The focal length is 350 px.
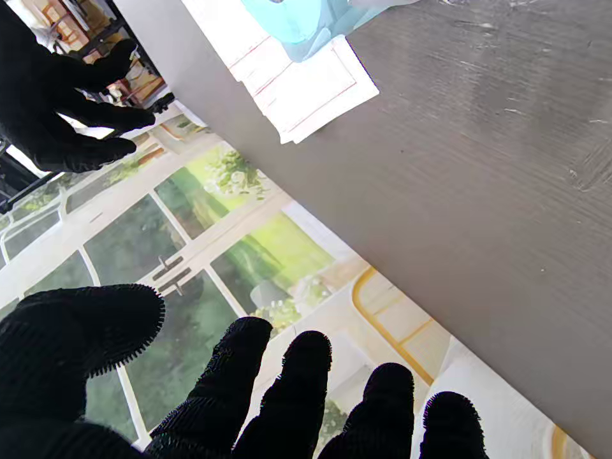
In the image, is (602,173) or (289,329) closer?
(602,173)

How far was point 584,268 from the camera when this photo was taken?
0.760 feet

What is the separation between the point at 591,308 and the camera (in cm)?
25.0

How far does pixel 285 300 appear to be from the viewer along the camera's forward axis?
55.4 cm

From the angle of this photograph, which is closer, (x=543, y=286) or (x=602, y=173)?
(x=602, y=173)

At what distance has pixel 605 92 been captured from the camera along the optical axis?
15.8 cm

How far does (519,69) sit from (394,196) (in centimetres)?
19.3

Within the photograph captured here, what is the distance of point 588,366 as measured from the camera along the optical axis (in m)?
0.298

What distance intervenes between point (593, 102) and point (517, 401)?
405 millimetres

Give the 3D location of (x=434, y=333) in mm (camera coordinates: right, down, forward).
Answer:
(174, 144, 505)

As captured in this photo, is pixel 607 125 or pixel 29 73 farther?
pixel 29 73

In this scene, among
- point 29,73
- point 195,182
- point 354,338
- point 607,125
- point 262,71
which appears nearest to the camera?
point 607,125

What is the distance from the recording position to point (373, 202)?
0.417m

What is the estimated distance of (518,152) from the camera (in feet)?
0.691

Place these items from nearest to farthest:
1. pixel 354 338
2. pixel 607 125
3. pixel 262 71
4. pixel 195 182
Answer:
pixel 607 125 → pixel 262 71 → pixel 354 338 → pixel 195 182

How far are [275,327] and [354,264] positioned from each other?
16.4 centimetres

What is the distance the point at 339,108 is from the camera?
0.333m

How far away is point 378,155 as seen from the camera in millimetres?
336

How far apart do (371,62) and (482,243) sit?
166 millimetres

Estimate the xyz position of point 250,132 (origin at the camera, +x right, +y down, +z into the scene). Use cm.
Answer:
(-10.0, -17.3, 62.3)

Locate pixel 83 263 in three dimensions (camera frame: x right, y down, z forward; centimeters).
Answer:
(-49.2, 7.5, 70.9)

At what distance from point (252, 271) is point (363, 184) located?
0.897 feet

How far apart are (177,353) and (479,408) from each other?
0.424m
